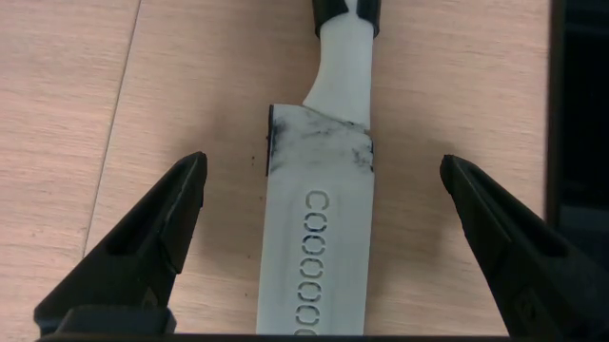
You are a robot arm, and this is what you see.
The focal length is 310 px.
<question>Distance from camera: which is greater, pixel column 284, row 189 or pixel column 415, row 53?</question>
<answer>pixel column 415, row 53</answer>
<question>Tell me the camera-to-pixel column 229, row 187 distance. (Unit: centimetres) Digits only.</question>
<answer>13.1</answer>
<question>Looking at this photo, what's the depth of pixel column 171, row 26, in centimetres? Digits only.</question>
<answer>14.6</answer>
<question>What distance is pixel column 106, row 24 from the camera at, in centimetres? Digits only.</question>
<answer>14.6</answer>
